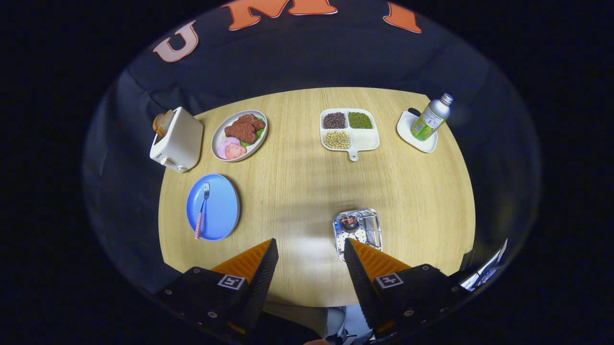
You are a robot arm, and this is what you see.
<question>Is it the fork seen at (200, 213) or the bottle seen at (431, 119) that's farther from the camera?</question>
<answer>the fork</answer>
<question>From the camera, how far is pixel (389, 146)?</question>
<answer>about 14.7 inches</answer>
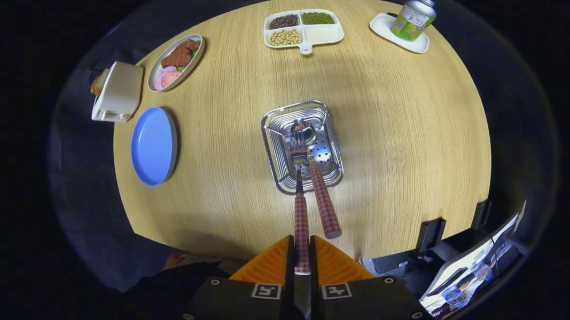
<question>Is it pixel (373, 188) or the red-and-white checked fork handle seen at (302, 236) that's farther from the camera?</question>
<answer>pixel (373, 188)</answer>
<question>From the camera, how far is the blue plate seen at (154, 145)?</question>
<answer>about 14.0 inches</answer>
